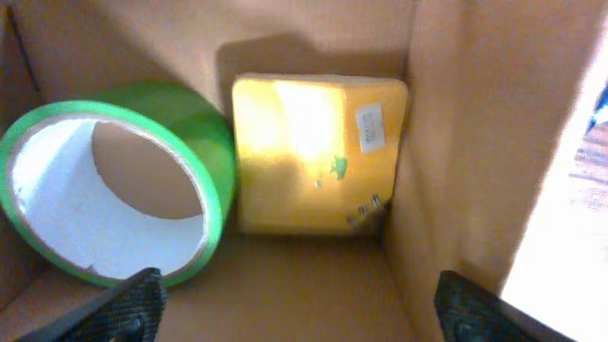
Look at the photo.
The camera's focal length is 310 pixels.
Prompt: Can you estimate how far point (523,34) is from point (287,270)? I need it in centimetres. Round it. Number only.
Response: 13

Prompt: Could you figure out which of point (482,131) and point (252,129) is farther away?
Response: point (252,129)

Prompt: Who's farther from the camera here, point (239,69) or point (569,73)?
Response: point (239,69)

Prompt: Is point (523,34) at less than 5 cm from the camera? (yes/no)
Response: no

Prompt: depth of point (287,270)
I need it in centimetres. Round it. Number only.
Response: 16

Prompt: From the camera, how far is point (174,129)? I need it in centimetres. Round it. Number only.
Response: 12

